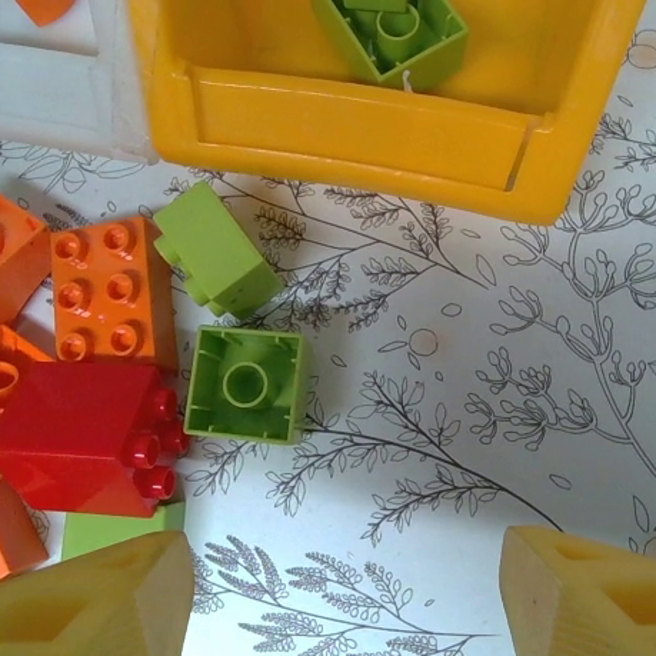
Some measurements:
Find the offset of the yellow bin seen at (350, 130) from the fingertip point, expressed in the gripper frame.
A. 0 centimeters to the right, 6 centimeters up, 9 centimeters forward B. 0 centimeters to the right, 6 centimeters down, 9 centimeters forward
A. 0 centimeters to the right, 6 centimeters up, 9 centimeters forward
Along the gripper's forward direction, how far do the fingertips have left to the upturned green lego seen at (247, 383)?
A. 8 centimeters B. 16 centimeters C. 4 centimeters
A. 8 centimeters
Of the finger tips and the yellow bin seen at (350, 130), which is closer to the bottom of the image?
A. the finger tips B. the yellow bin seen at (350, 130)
A. the finger tips
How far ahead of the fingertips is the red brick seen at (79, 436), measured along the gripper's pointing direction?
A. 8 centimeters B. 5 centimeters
B. 5 centimeters
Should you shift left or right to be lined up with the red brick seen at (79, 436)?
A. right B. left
B. left
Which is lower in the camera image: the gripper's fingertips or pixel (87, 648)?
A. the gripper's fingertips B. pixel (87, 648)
B. pixel (87, 648)
